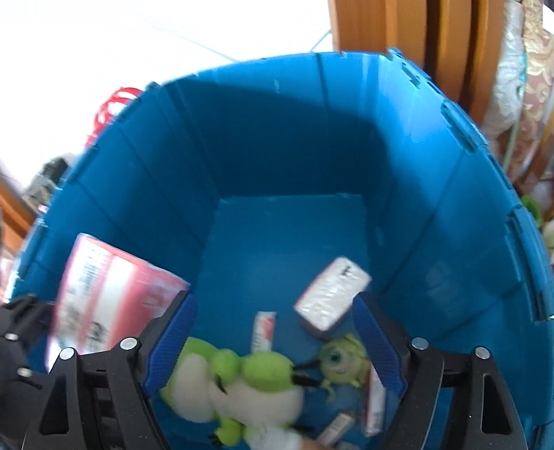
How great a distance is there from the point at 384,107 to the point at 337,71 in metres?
0.092

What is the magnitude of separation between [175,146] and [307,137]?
23.3cm

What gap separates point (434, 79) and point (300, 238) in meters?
0.532

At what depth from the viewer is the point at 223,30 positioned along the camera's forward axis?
0.439m

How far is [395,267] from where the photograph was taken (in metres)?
0.262

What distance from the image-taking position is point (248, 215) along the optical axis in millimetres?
498

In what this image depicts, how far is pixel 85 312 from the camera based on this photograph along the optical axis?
98 millimetres

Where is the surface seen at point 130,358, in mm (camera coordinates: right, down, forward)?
(-50, 46, 62)

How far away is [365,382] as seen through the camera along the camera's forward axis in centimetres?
24.6

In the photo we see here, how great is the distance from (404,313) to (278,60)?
37.7cm

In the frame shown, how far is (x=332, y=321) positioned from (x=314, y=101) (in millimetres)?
322

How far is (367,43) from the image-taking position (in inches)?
15.55

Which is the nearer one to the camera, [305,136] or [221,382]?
[221,382]

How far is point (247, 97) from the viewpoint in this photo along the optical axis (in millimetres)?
355

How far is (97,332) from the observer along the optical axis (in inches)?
3.58

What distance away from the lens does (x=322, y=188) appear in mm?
489

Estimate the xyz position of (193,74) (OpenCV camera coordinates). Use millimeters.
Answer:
(-138, -252, 327)

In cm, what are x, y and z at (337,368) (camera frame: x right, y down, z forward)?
(7.8, 18.6, 26.3)

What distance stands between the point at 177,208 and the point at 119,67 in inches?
19.69

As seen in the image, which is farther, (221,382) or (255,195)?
(255,195)

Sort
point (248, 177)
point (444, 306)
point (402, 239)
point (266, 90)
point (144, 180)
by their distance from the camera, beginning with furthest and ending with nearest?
point (248, 177)
point (266, 90)
point (144, 180)
point (402, 239)
point (444, 306)

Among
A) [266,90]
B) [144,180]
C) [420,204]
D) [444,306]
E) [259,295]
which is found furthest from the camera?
[259,295]

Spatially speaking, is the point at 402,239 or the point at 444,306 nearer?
the point at 444,306
